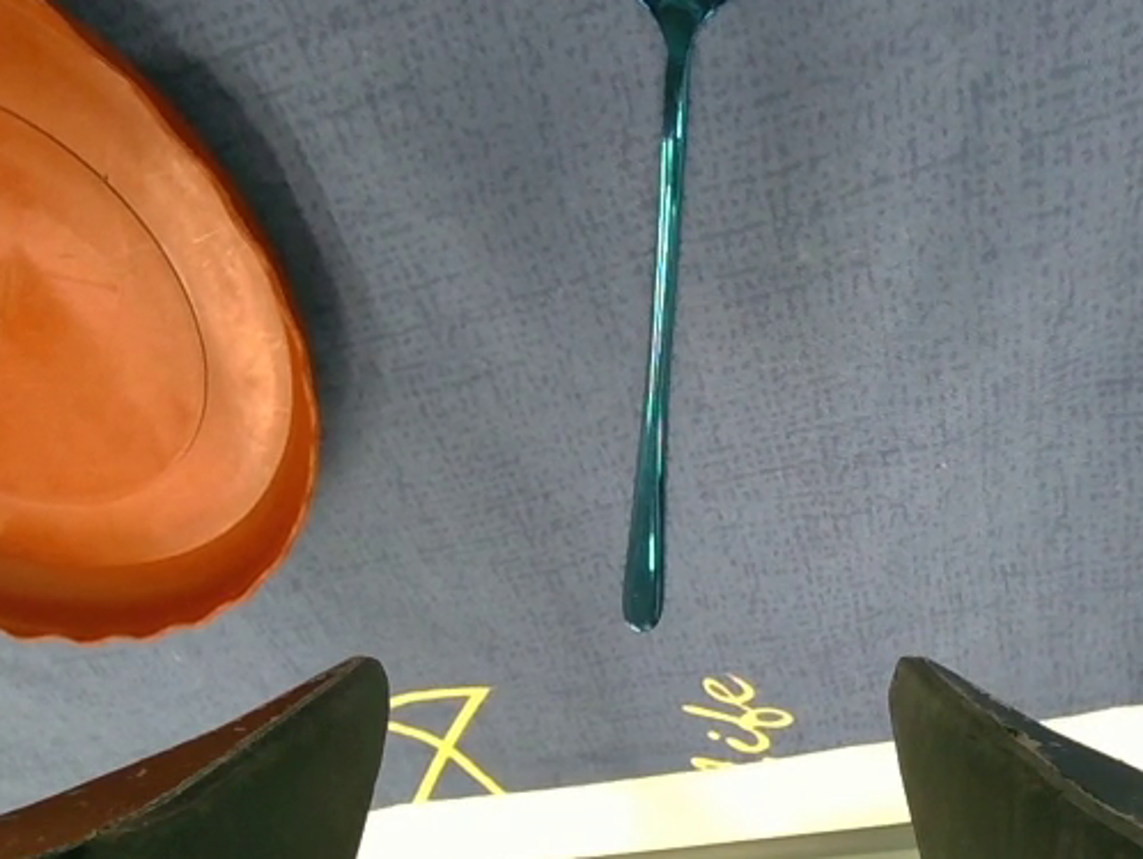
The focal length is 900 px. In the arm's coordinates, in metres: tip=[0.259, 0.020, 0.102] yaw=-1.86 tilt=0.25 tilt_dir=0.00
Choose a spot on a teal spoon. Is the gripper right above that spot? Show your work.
Teal spoon: pixel (682, 21)
Spot straight below the gripper: (666, 421)
Offset right in the picture ≈ 0.002 m
Offset up in the picture ≈ 0.085 m
Picture right, in the arm's axes = (cos(yaw), sin(yaw)) = (cos(-1.86), sin(-1.86)) = (-0.285, -0.958)
Picture up, in the arm's axes = (-sin(yaw), cos(yaw)) = (0.958, -0.285)
Move = offset right × picture right + offset up × picture up = 0.002 × (-0.285, -0.958) + 0.085 × (0.958, -0.285) = (0.081, -0.026) m
Goal = tip + move = (0.259, 0.020) + (0.081, -0.026) = (0.340, -0.006) m
Length of the move = √(0.081² + (-0.026)²) = 0.085 m
Lined up (within 0.02 m)? 0.085 ≥ 0.02, so no
